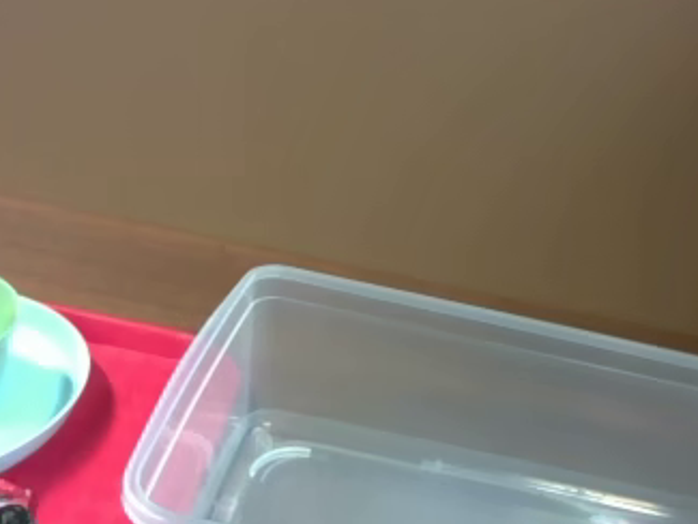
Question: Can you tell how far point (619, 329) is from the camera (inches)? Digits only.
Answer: 24.2

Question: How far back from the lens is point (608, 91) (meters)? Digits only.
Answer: 0.551

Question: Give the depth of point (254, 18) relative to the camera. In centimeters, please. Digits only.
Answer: 55.4

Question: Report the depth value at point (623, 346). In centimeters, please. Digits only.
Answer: 35.3

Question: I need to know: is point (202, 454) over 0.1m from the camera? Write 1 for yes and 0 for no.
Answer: 1

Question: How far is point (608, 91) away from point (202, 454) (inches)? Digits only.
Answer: 17.1

